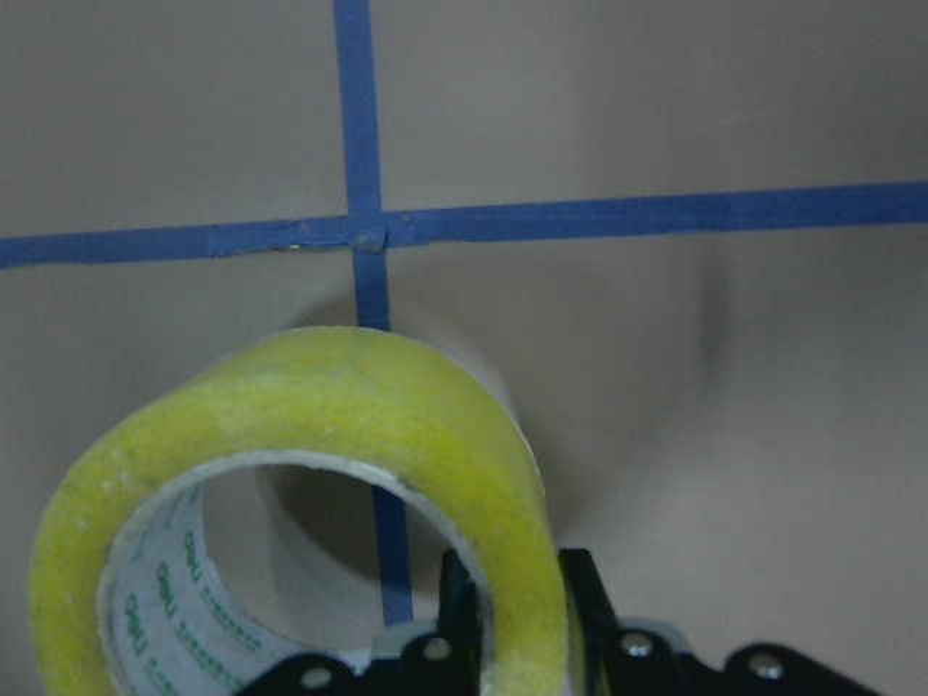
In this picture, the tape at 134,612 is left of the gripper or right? For the tape at 134,612, it's left.
